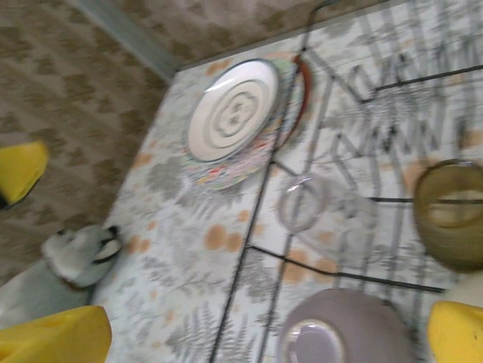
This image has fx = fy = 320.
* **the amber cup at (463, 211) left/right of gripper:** right
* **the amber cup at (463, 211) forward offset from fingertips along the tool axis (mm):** 104
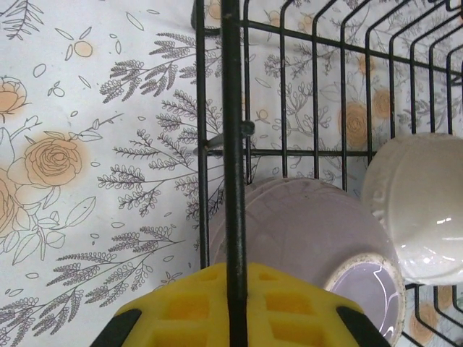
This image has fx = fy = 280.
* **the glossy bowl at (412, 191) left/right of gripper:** right
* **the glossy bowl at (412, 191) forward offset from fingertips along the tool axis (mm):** 81
